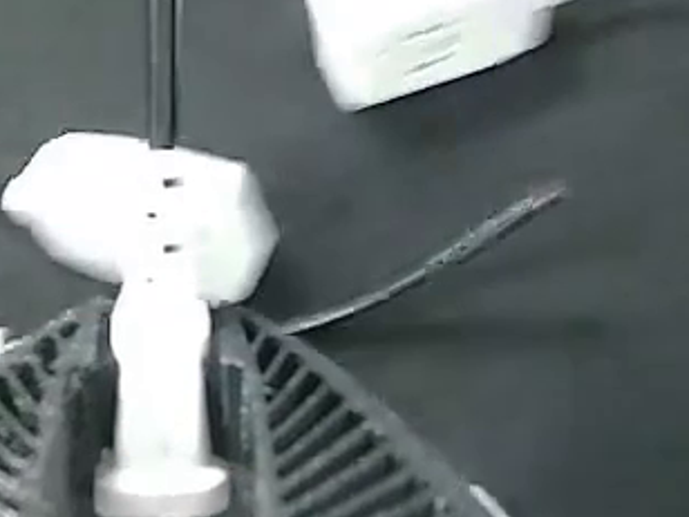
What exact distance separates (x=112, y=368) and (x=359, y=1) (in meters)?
0.127

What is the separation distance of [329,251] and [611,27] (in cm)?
8.4

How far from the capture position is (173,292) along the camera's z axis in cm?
13.1

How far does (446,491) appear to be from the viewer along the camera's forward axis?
0.322 feet

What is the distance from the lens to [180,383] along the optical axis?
0.406 feet

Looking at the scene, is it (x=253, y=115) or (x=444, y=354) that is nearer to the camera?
(x=444, y=354)

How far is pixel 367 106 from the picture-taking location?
0.239 metres

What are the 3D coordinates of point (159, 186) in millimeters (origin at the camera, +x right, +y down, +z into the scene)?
(-27, -10, 147)

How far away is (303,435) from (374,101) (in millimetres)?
141

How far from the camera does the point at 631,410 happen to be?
7.79 inches

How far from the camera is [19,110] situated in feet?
0.841

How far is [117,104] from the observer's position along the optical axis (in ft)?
0.827

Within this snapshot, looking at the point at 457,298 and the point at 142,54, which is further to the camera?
the point at 142,54

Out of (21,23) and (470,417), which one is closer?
(470,417)

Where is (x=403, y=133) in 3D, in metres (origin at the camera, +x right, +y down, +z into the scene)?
(0.014, -0.029, 0.234)

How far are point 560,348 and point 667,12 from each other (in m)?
0.087

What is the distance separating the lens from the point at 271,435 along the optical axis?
4.25 inches
